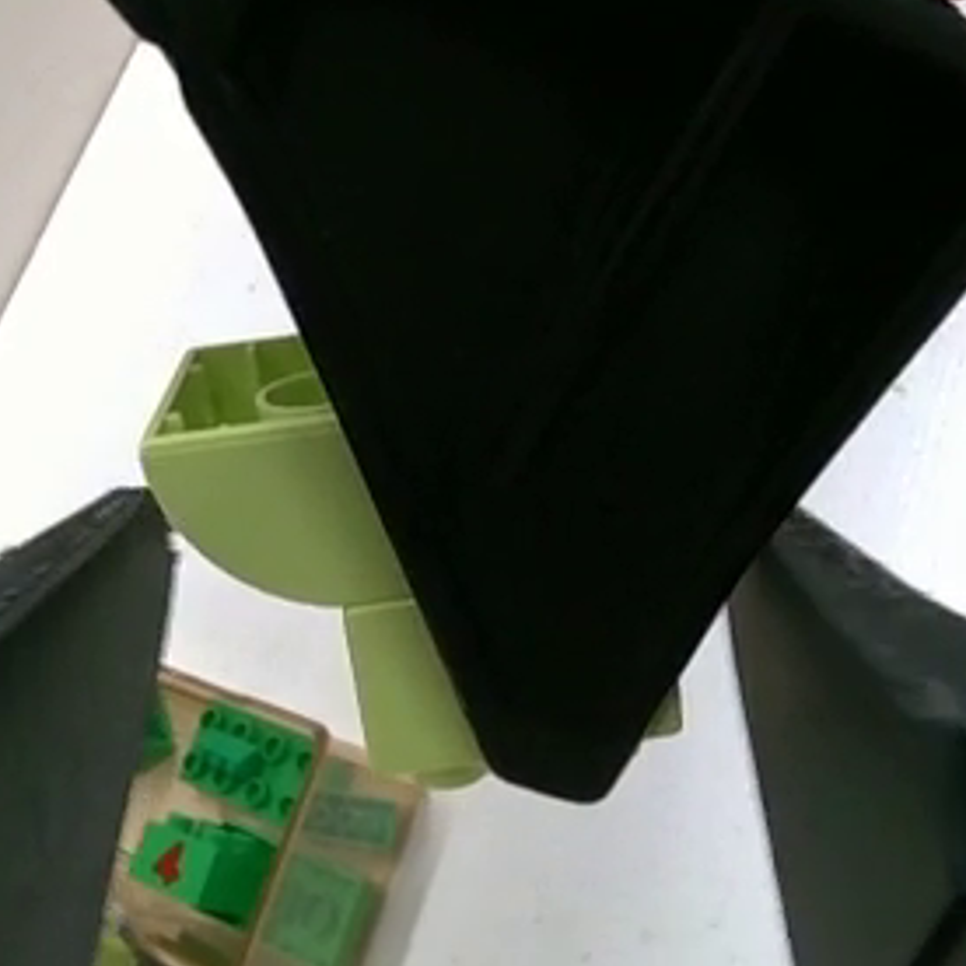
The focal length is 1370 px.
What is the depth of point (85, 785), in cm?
12.3
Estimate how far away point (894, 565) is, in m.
0.41
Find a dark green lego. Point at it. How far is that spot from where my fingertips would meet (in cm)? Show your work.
Where the fingertips would meet: pixel (435, 519), depth ≈ 14.9 cm
Dark green lego: pixel (250, 761), depth ≈ 47.4 cm
Ahead = object depth - fingertip depth = 47.4 - 14.9 = 32.5 cm
Right of the fingertips ≈ -7.7 cm
Down from the fingertips ≈ 12.0 cm
Distance = √(ahead² + right² + down²) = √(32.5² + (-7.7)² + 12.0²) = 35.5 cm
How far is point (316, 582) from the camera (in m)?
0.13
